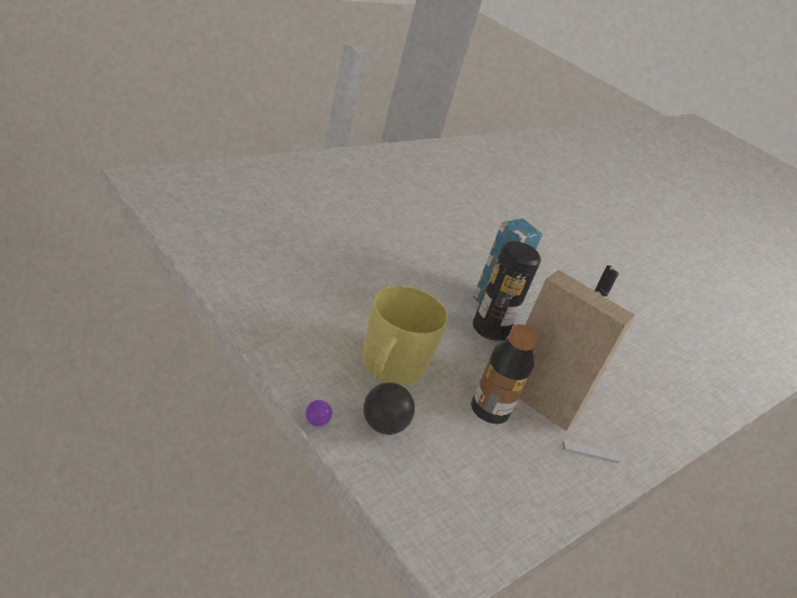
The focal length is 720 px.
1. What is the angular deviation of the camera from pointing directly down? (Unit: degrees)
55 degrees.
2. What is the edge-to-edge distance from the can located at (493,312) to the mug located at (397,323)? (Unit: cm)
10.2 cm.
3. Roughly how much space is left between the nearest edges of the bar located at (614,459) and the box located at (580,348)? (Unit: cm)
2.1 cm.
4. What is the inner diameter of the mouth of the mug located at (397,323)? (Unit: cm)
8.7 cm.
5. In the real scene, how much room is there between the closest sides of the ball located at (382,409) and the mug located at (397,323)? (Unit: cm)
1.6 cm.
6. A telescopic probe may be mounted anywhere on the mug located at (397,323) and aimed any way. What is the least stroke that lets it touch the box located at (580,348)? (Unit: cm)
9.1 cm.
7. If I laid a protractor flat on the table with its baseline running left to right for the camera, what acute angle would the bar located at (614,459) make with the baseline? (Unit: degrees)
4 degrees.
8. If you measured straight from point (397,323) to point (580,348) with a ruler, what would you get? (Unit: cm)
23.0 cm.
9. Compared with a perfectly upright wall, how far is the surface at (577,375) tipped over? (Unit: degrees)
0 degrees.
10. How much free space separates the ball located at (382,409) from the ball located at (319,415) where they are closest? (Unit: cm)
3.4 cm.
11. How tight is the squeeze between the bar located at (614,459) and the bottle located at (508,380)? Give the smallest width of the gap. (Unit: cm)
6.9 cm.
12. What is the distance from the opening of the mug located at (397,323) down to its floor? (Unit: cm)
8.2 cm.
